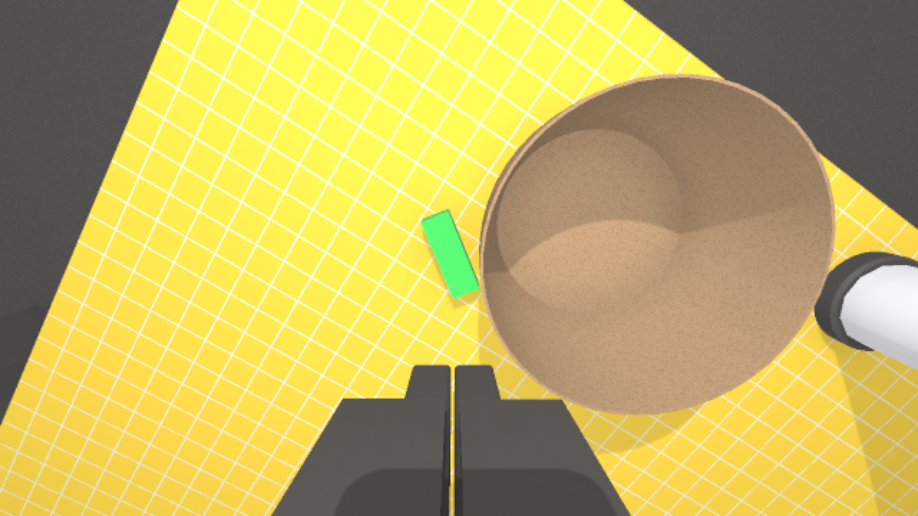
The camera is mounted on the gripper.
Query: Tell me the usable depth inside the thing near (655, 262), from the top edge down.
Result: 0.125 m
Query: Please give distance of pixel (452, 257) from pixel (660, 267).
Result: 0.188 m
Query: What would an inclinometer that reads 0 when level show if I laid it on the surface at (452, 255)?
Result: 0 degrees
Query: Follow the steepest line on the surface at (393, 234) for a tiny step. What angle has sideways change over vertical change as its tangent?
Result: 90 degrees
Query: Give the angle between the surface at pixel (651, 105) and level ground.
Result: 81 degrees
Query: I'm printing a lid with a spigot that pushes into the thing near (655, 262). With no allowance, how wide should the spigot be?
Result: 0.200 m
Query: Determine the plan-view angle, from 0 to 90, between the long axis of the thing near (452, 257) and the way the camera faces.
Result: 22 degrees
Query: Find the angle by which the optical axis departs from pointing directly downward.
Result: 15 degrees
